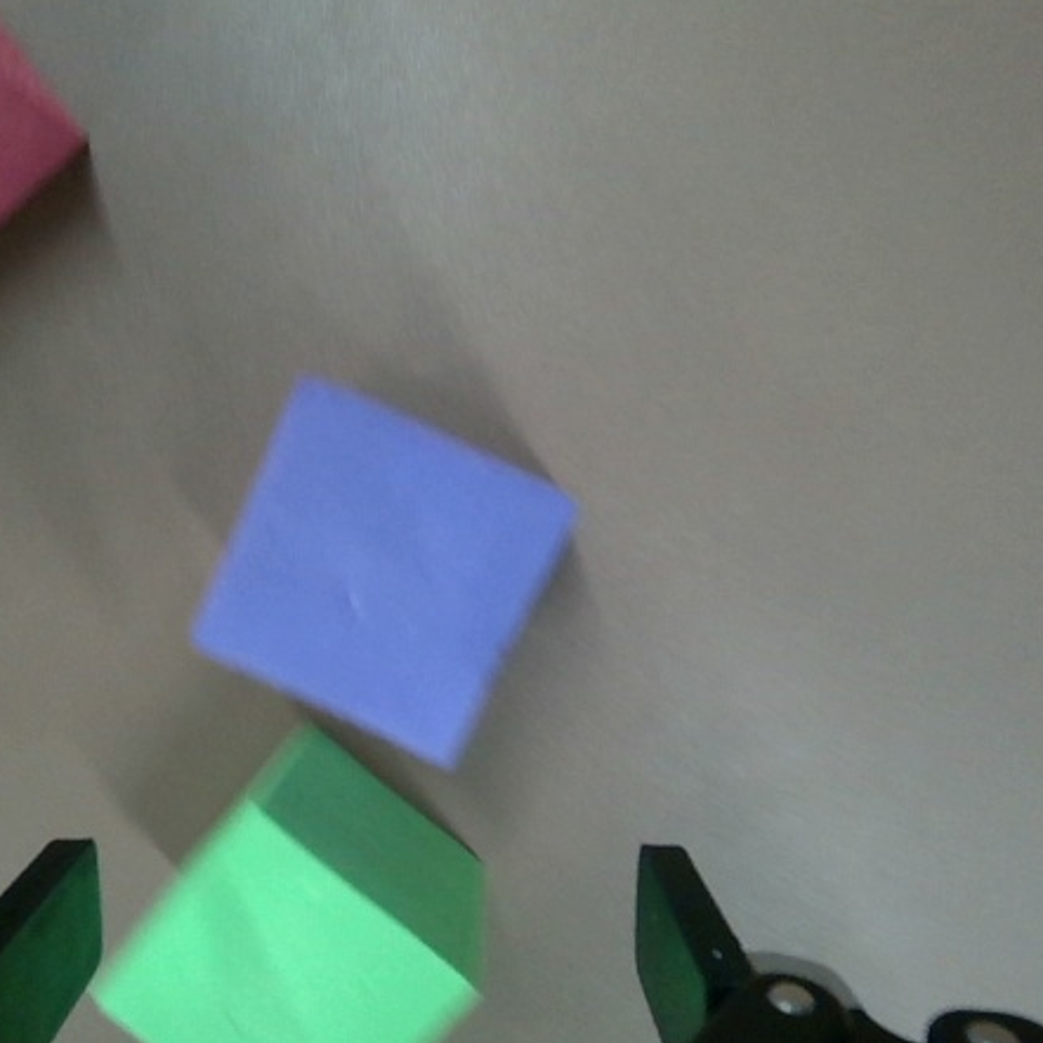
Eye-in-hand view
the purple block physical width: 6 centimeters
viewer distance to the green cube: 19 centimeters
